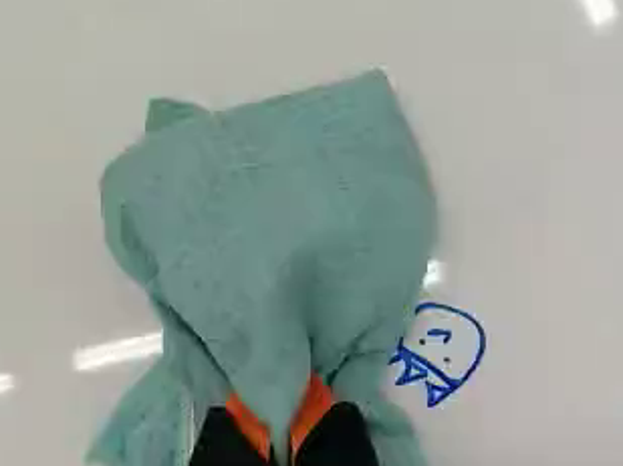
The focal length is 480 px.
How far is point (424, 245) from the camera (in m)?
0.21
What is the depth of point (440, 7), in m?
0.23
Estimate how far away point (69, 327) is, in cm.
25.4
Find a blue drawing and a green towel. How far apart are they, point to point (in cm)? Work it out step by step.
Blue drawing: pixel (444, 347), depth ≈ 20.5 cm
Green towel: pixel (273, 222), depth ≈ 21.1 cm
Gap across the image ≈ 9.1 cm
Depth gap = 21.1 − 20.5 = 0.6 cm
Total distance = √(gap across the image² + depth gap²) = √(9.1² + 0.6²) = 9.1 cm
